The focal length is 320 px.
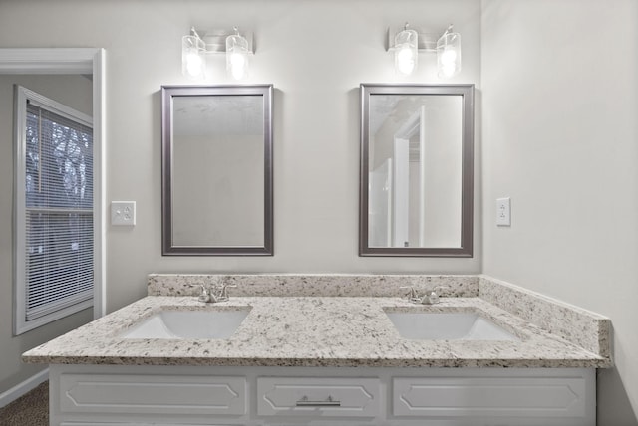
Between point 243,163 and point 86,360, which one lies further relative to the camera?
point 243,163

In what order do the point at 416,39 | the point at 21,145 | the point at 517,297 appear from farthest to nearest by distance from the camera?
the point at 21,145, the point at 416,39, the point at 517,297

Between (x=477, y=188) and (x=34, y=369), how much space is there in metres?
3.03

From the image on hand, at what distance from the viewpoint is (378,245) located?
1.48m

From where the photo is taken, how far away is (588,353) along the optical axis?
0.86m

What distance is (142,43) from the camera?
4.93 ft

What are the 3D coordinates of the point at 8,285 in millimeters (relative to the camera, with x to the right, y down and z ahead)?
(-2003, 466, 2061)

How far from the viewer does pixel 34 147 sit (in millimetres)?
2219

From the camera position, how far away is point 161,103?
4.87 ft

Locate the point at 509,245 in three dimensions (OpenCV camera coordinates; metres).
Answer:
(0.76, 0.13, 1.27)

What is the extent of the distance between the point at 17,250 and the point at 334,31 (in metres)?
2.37

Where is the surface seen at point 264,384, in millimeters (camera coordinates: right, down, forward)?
(-150, 475, 883)

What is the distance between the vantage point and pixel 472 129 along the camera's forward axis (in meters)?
1.47

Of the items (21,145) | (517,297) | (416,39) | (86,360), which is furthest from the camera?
(21,145)

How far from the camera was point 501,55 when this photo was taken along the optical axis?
133cm

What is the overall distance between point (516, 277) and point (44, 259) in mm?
2968

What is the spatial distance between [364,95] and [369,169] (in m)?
0.34

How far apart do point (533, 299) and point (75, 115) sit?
10.6 ft

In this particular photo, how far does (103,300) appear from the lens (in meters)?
1.49

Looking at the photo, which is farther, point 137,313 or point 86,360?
point 137,313

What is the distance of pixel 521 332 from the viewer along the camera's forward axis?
1.02 metres

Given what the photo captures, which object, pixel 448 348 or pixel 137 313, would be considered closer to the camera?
pixel 448 348

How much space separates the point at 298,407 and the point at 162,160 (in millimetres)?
1187
